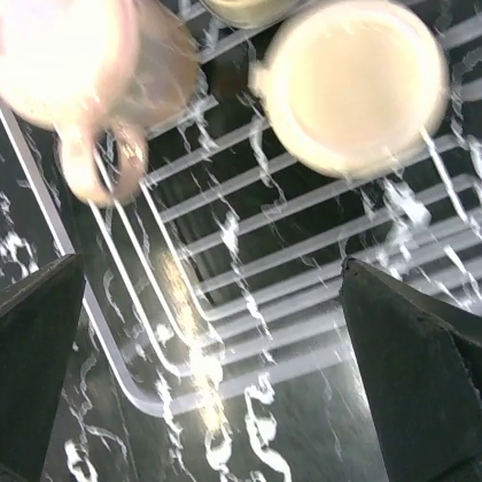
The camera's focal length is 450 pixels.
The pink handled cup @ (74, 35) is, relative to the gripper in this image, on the left.
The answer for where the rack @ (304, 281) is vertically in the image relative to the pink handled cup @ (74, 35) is down.
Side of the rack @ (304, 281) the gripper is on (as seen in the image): left
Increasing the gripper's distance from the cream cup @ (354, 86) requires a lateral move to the left.
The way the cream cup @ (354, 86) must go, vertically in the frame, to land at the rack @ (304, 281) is down.
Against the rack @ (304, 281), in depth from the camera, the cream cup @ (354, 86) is closer.
